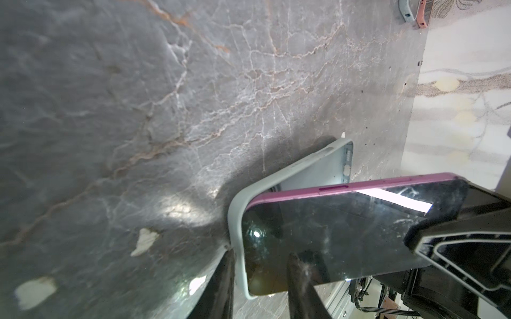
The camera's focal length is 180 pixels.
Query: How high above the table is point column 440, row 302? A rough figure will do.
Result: Approx. 12 centimetres.
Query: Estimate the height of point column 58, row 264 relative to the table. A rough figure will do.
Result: Approx. 0 centimetres.
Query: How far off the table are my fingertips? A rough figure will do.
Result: Approx. 2 centimetres.
